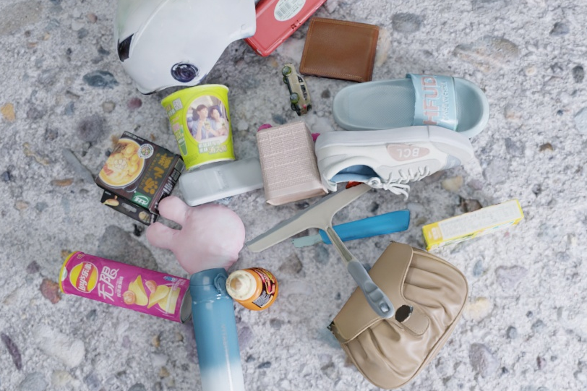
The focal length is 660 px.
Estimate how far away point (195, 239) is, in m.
1.033
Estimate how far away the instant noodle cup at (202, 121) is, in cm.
107.8
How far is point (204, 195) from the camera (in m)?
1.064
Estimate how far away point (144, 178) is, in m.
1.081
